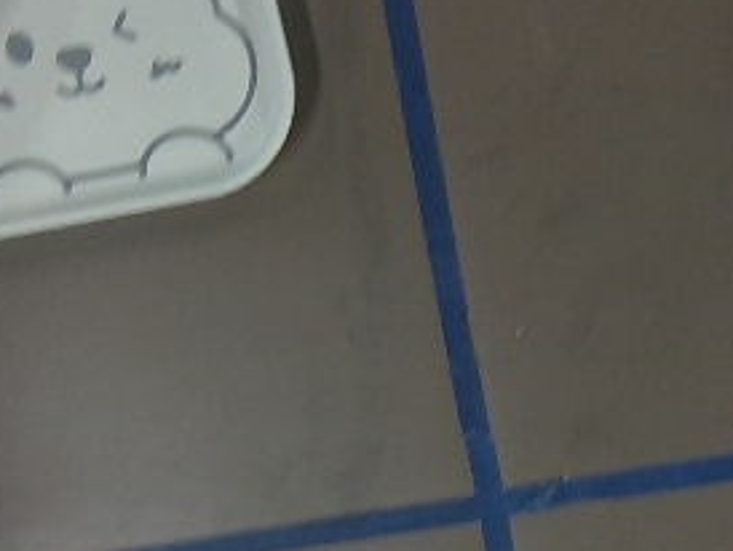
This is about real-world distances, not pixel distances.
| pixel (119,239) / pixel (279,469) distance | 95 mm |
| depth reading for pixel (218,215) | 427 mm |
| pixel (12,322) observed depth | 438 mm |
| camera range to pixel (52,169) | 430 mm |
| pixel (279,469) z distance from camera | 433 mm |
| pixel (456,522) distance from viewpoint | 428 mm |
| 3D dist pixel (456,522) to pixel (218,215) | 133 mm |
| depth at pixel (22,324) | 437 mm |
